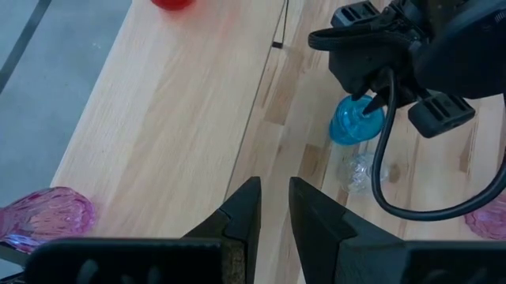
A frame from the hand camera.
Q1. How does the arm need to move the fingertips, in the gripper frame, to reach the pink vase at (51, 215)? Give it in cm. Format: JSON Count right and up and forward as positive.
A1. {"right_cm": -19.5, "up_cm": -8.4, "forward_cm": 9.7}

